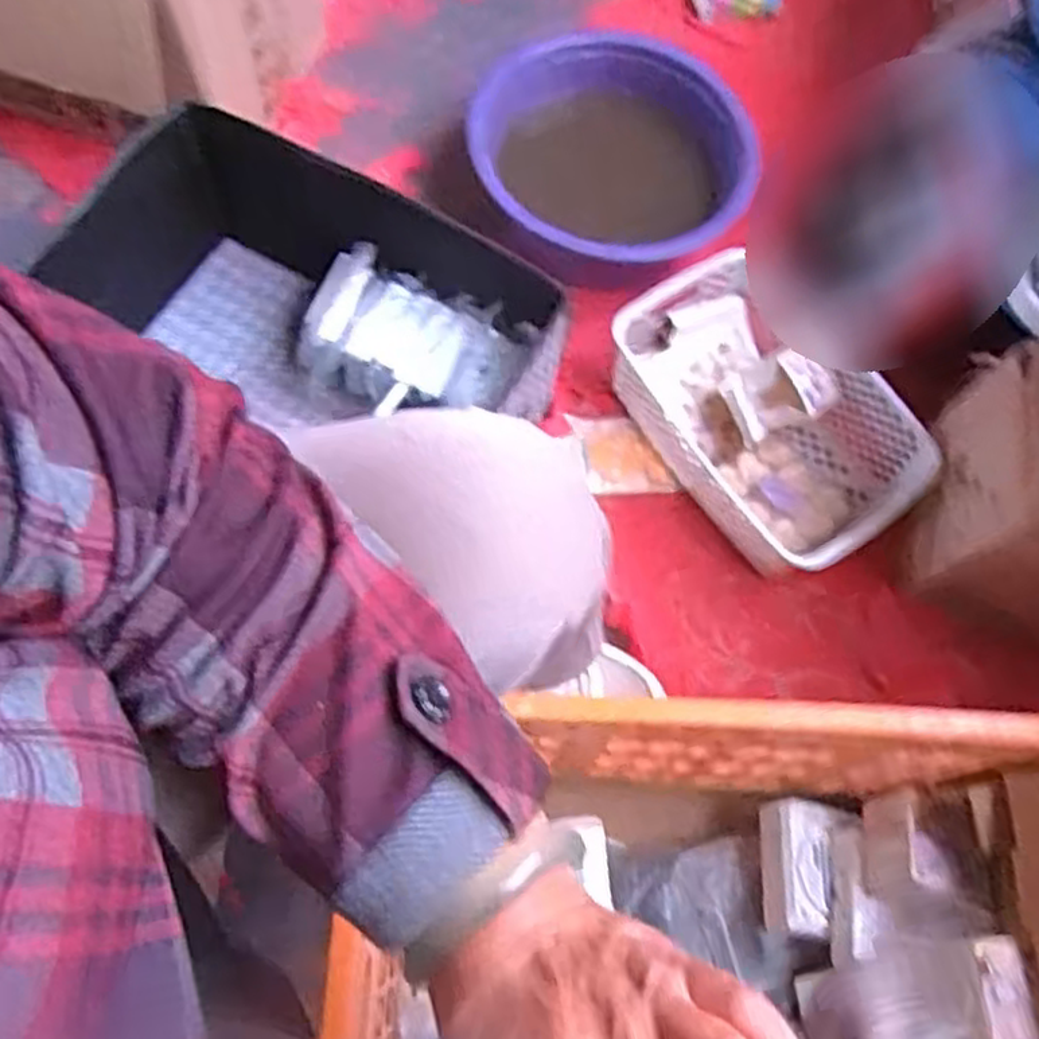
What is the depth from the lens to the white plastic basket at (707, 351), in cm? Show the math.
Opposite edges: (650, 288), (874, 539)
Real size parallel to the image plane ≈ 32.9 cm
Apparent size = √((874 - 650)² + (539 - 288)²) = 336 px
Focal length ≈ 920 px
Depth = focal length × real size / apparent size = 920 × 32.9 / 336 = 90.1 cm
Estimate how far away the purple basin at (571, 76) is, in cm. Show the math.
Opposite edges: (467, 152), (760, 152)
Real size parallel to the image plane ≈ 31.3 cm
Apparent size = 760 - 467 = 293 px
Depth = focal length × real size / apparent size = 920 × 31.3 / 293 = 98.3 cm
